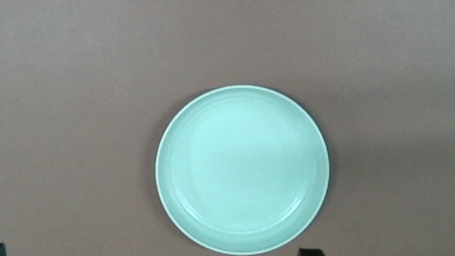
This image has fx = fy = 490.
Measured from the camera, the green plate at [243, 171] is 588 mm away.
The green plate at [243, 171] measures 200 mm across.
